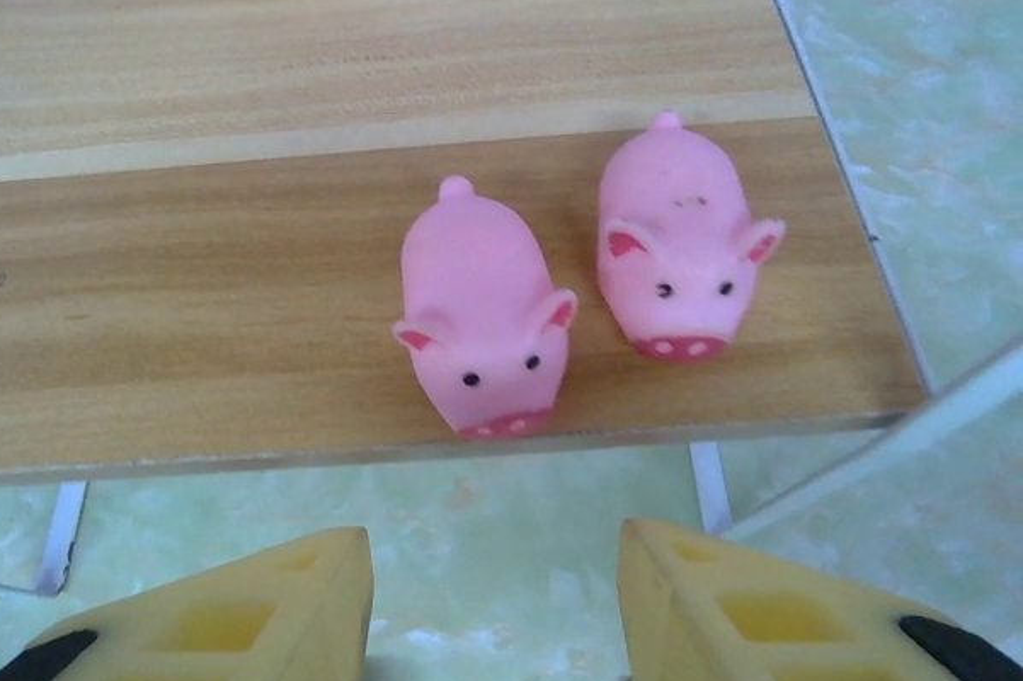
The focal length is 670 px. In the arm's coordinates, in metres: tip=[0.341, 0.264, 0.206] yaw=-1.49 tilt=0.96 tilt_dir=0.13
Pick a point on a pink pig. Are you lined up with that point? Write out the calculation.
Pink pig: pixel (484, 329)
Spot straight below the gripper: (536, 631)
Offset right in the picture ~ -0.002 m
Offset up in the picture ~ 0.039 m
Picture right, in the arm's axes = (cos(yaw), sin(yaw)) = (cos(-1.49), sin(-1.49)) = (0.081, -0.997)
Picture up, in the arm's axes = (-sin(yaw), cos(yaw)) = (0.997, 0.081)
Move = offset right * picture right + offset up * picture up = -0.002 * (0.081, -0.997) + 0.039 * (0.997, 0.081) = (0.039, 0.005) m
New position = tip + move = (0.341, 0.264) + (0.039, 0.005) = (0.380, 0.269) m
Length of the move = sqrt(0.039**2 + 0.005**2) = 0.039 m
Lined up (within 0.02 m)? 0.039 >= 0.02, so no
